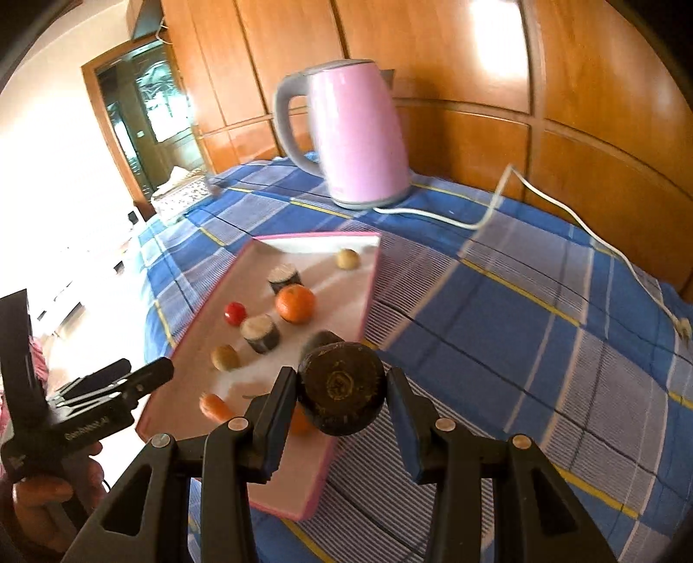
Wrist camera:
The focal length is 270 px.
Q1. For this image, determine the depth of the surface at (x=179, y=162).
A. 3.094 meters
B. 6.131 meters
A1. A.

Q2. Can you tell me whether the surface at (x=417, y=113) or the surface at (x=528, y=444) is closer to the camera?
A. the surface at (x=417, y=113)
B. the surface at (x=528, y=444)
A2. B.

Q3. Of the surface at (x=198, y=458) and the surface at (x=325, y=499), which one is farther from the camera?
A. the surface at (x=325, y=499)
B. the surface at (x=198, y=458)
A3. A.

Q4. 0.45 meters: is the surface at (x=335, y=265) farther than that from the camera?
A. Yes
B. No
A4. B.

